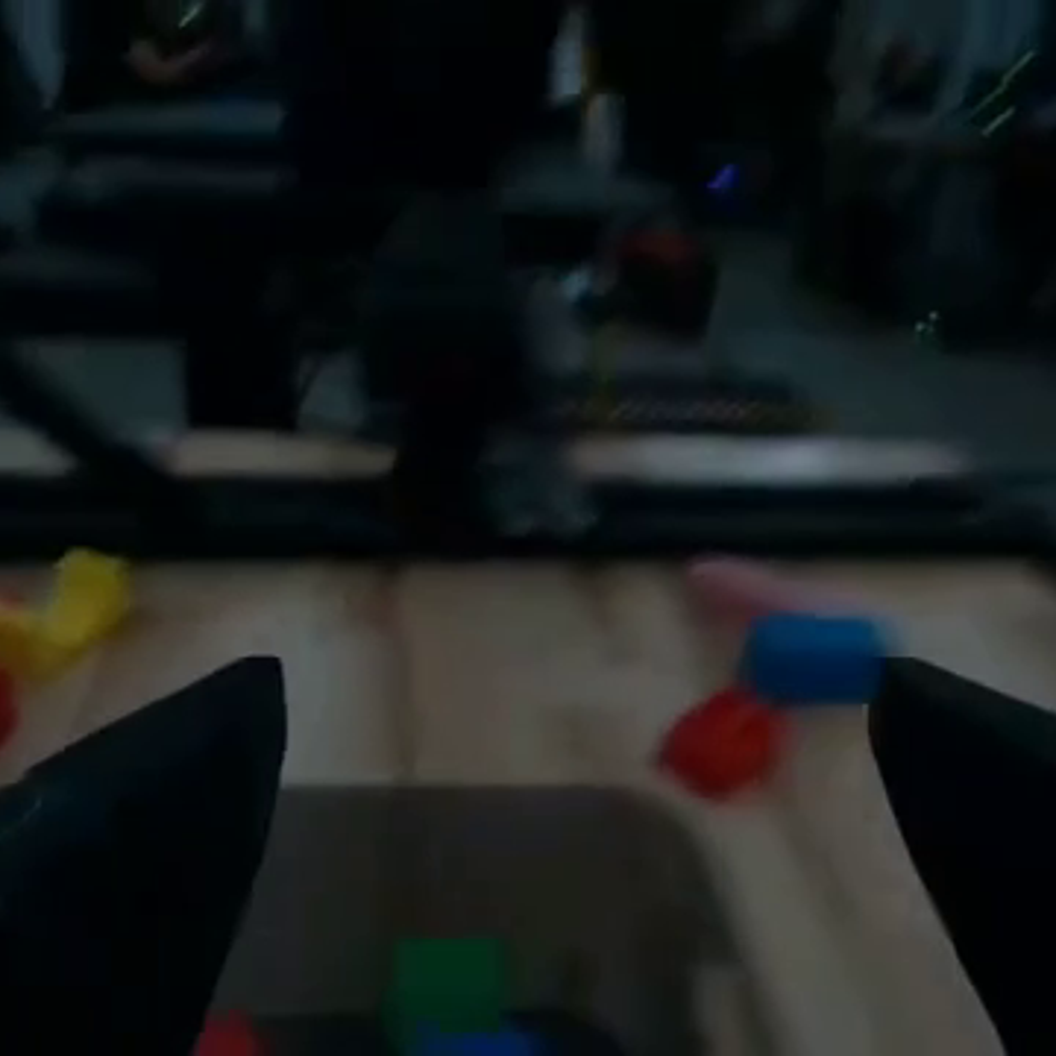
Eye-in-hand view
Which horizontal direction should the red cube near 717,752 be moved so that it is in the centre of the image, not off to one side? Left.
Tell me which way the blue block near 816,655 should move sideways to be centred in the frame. Left.
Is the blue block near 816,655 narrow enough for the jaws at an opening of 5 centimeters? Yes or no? Yes.
